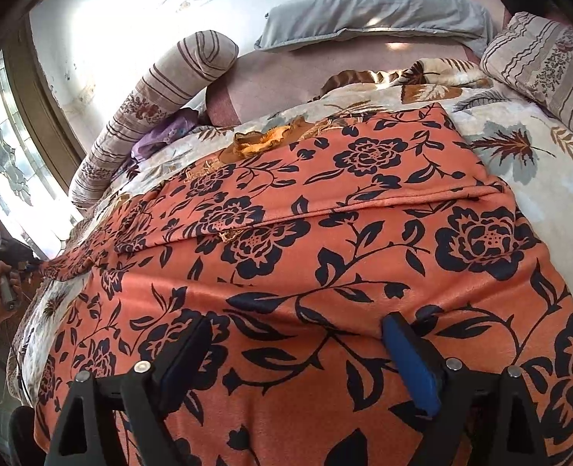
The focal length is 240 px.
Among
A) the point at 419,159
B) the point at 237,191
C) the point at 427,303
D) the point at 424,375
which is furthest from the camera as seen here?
the point at 237,191

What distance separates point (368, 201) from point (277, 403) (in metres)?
0.142

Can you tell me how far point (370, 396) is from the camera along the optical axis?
7.8cm

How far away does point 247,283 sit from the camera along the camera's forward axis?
0.512ft

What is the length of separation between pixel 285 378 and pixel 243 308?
4.7 centimetres

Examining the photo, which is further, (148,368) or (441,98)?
(441,98)

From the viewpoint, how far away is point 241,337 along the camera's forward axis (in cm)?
12.0

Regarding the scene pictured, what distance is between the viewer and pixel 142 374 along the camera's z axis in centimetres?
6.0

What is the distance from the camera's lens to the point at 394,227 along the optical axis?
0.482ft

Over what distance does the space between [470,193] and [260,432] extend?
7.59 inches

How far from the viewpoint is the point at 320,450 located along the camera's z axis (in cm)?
6.4

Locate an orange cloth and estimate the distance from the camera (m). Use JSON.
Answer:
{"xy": [329, 247], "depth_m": 0.154}

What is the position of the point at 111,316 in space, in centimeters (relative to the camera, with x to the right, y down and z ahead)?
(-17.1, 7.7, 17.5)

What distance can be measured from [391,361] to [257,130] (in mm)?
451

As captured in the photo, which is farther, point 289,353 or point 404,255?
point 404,255

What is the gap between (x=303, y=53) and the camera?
0.440m

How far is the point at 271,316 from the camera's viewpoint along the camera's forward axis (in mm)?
121

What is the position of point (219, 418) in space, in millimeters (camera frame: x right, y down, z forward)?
(-33, 87, 84)
